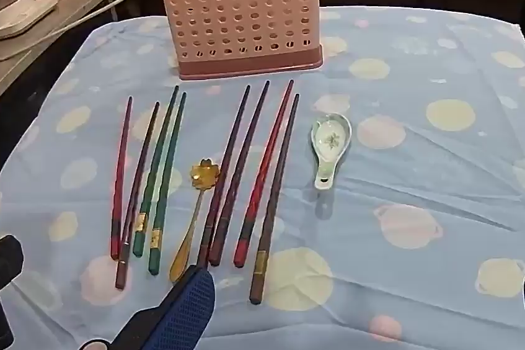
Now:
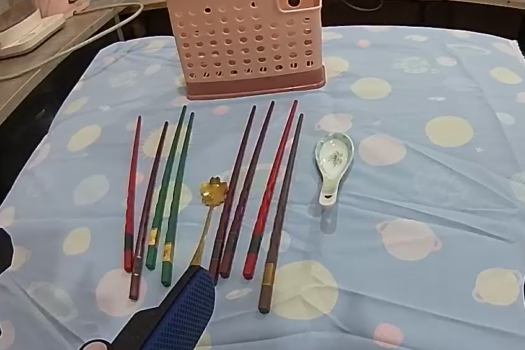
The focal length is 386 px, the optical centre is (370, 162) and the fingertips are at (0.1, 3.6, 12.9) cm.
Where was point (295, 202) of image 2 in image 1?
[289, 186]
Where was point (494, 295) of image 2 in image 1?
[498, 286]
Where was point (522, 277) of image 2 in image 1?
out of view
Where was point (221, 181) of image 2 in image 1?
[212, 163]
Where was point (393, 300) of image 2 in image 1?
[391, 291]
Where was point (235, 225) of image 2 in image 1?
[227, 210]
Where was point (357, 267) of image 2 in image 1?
[355, 254]
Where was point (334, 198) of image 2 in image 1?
[331, 182]
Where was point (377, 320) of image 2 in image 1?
[374, 312]
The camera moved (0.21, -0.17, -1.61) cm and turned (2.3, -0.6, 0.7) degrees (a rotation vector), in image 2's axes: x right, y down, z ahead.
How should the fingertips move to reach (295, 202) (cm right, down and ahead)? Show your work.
In image 1: (289, 186)
Lens distortion: small
Corrected for the turn = (289, 186) rotated by (-2.3, 0.6, -0.7) degrees = (293, 202)
Shift in x = 293 - 295 = -2 px, too small to triangulate
Depth by eye ~ 33.3 cm
Right of the camera = (x - centre x) * depth / focal length = (295 - 370) * 33.3 / 386 = -6.5 cm
Down from the camera = (y - centre y) * depth / focal length = (202 - 162) * 33.3 / 386 = 3.5 cm
Offset = (right, down, depth) - fingertips = (-6.5, 3.5, 33.3) - (0.1, 3.6, 12.9) = (-6.6, -0.1, 20.4) cm
Between the fingers? no
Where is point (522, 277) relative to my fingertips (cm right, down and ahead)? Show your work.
In image 1: out of view, so can't triangulate
Depth by eye ~ 27.8 cm
Right of the camera ~ 12.0 cm
Down from the camera ~ 9.1 cm
Offset = (right, down, depth) - fingertips = (12.0, 9.1, 27.8) - (0.1, 3.6, 12.9) = (11.9, 5.5, 14.9) cm
Between the fingers? no
